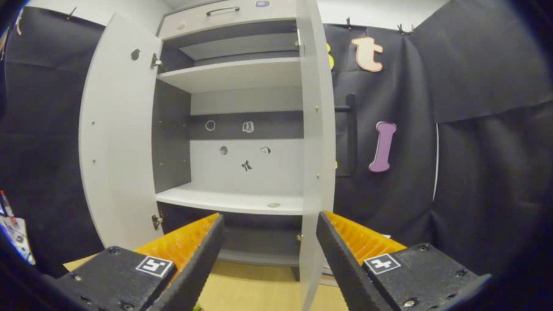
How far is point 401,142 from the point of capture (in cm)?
90.8

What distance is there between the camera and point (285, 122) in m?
0.737

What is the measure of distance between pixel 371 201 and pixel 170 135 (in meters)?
1.049

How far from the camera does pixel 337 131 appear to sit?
964mm

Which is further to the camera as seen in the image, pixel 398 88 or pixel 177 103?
pixel 398 88

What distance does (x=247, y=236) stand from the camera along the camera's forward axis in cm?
75.9

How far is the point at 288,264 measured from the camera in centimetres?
55.6

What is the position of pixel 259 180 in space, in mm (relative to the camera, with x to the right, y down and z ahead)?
(-66, 113, 765)

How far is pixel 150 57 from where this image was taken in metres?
0.445

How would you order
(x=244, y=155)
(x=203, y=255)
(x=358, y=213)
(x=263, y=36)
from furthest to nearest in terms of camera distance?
(x=358, y=213), (x=244, y=155), (x=263, y=36), (x=203, y=255)

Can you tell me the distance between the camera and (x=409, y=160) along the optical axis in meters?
0.906

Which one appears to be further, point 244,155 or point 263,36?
point 244,155

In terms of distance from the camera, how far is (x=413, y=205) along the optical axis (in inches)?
36.23

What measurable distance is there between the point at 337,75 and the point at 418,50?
0.626 metres

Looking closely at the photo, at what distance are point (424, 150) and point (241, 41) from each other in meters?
1.100

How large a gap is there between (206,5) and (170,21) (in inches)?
5.91

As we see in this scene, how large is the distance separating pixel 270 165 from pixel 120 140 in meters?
0.536

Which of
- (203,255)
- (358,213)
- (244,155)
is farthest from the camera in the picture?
(358,213)

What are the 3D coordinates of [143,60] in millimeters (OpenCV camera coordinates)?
(-399, -315, 420)

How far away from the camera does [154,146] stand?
55.7cm

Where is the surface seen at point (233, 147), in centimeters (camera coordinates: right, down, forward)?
(-17.4, -3.5, 77.2)

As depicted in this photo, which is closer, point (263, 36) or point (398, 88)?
point (263, 36)

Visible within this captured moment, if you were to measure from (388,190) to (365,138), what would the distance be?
36.2 centimetres
